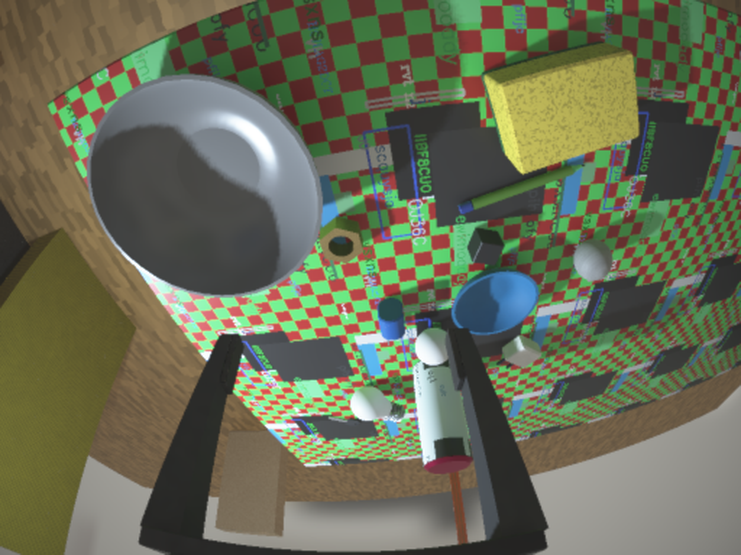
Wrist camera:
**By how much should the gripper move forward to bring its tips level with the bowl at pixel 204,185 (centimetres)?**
15.9 cm

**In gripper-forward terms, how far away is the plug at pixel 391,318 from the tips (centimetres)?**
14.2 cm

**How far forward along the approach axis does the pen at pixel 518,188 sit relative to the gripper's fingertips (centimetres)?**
15.7 cm

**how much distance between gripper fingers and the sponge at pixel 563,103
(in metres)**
0.194 m

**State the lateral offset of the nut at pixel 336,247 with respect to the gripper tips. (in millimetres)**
left 13 mm

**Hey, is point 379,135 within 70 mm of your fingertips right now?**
no

